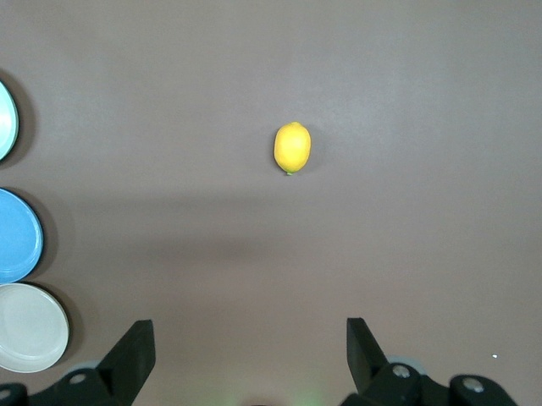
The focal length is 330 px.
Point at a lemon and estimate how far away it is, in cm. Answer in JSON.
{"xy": [292, 141], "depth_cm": 54.9}
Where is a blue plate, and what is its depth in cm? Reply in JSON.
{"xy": [21, 234], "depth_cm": 63.9}
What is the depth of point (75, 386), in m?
0.099
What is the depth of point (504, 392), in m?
0.095
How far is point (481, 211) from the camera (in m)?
0.609
